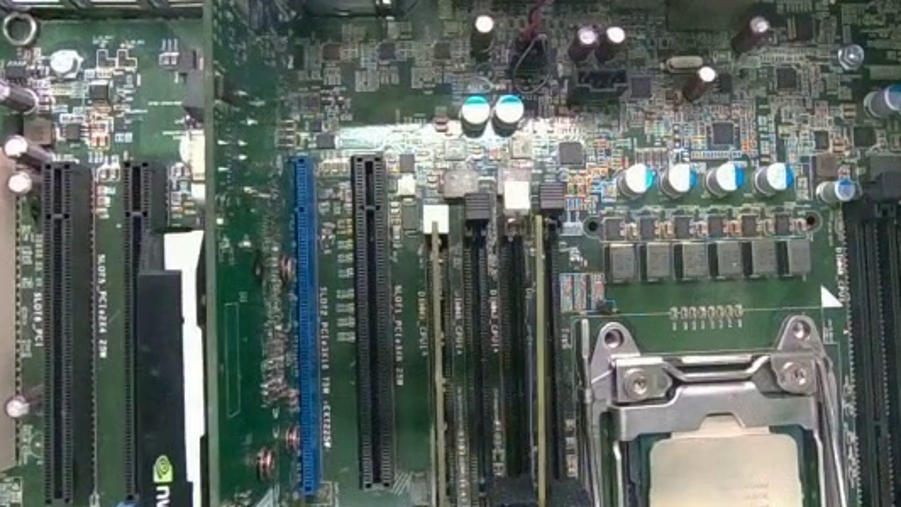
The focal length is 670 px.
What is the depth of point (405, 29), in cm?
19.4
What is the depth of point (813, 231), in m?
0.20
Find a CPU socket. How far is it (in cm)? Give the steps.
Pixel: (718, 497)
Edges: (588, 466), (841, 457)
Size in pixels = sqrt((841 - 588)^2 + (466 - 457)^2) = 253 px
Physical size ≈ 7.4 cm
Distance from the camera = focal length * physical size / size in pixels = 670 * 7.4 / 253 = 19.6 cm
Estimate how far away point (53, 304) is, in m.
0.18
